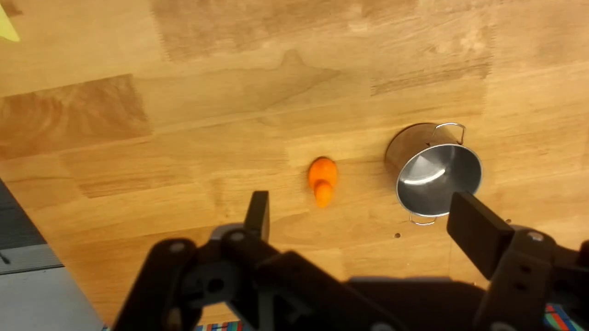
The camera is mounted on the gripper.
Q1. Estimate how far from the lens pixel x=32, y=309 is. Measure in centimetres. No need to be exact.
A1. 143 cm

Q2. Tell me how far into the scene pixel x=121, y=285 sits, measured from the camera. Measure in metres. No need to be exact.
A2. 0.56 m

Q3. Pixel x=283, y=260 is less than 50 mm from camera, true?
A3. Nope

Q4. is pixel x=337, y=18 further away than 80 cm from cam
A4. Nope

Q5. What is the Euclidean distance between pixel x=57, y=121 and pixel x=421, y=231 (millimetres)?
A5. 510 mm

